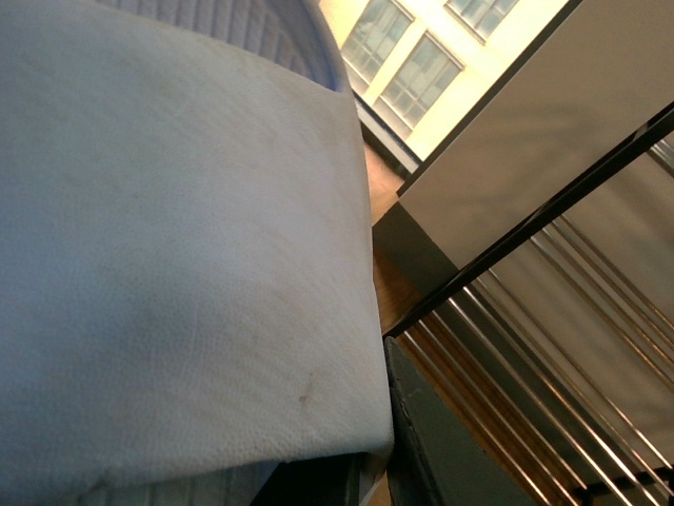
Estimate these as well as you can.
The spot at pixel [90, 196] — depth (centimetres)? 6.1 cm.
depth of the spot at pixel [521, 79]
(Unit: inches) 20.4 in.
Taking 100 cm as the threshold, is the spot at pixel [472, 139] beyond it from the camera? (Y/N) N.
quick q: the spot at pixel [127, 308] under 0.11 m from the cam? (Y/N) Y.
